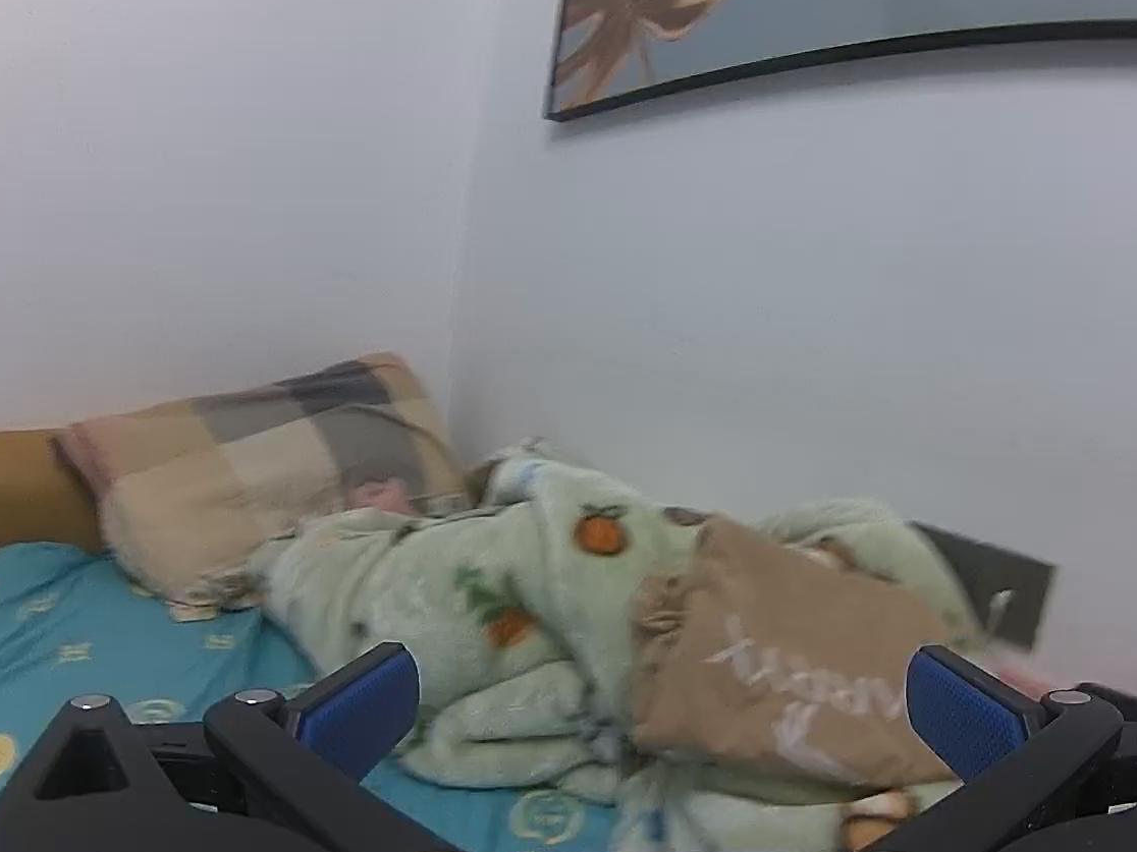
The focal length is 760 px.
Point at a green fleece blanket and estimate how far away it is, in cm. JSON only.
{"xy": [507, 598], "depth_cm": 68.7}
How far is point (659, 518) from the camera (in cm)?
76.4
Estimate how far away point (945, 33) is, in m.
0.640
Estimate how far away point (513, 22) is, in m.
1.339
